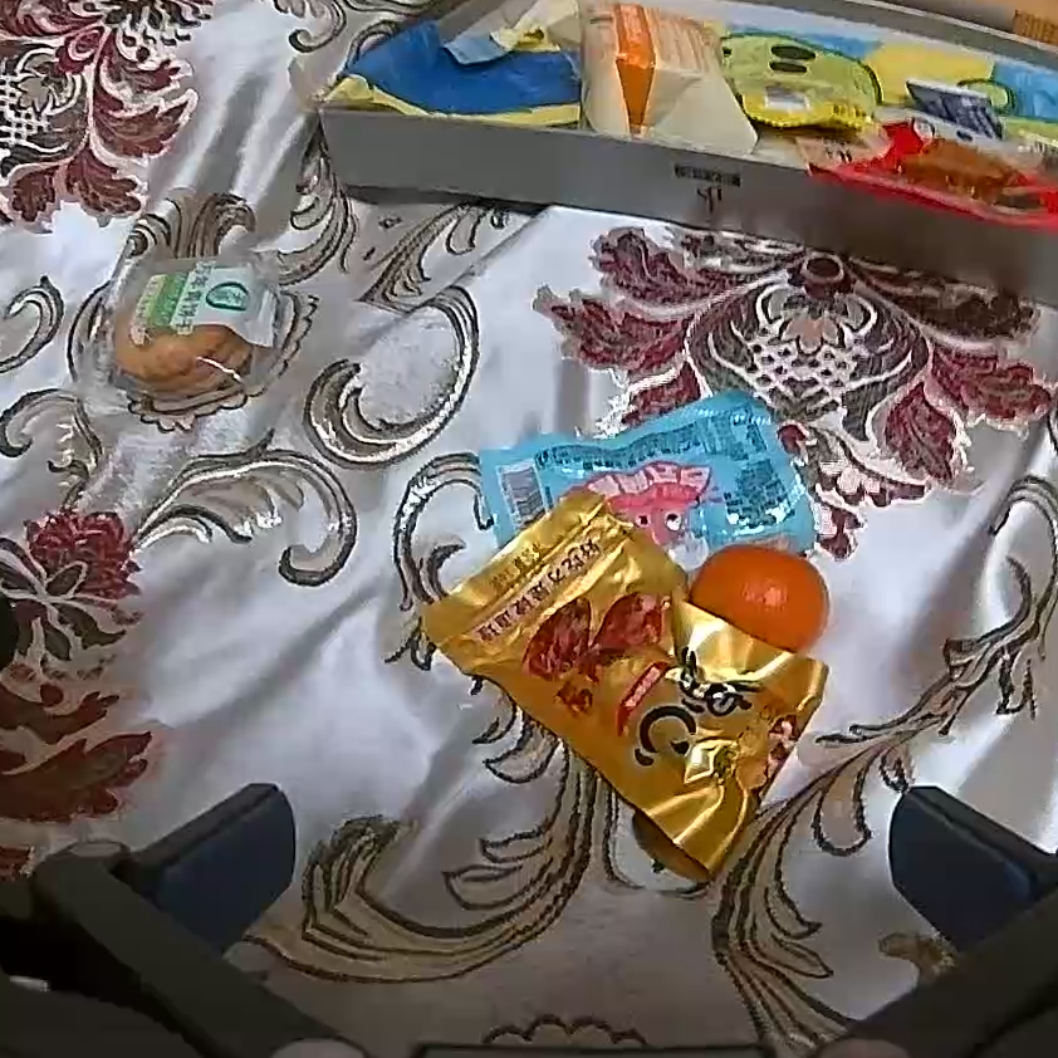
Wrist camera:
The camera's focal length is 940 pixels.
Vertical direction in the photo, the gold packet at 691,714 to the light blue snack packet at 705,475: up.
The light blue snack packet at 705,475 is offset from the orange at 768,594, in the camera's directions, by 1.1 cm to the left, 3.3 cm up and 3.6 cm forward.
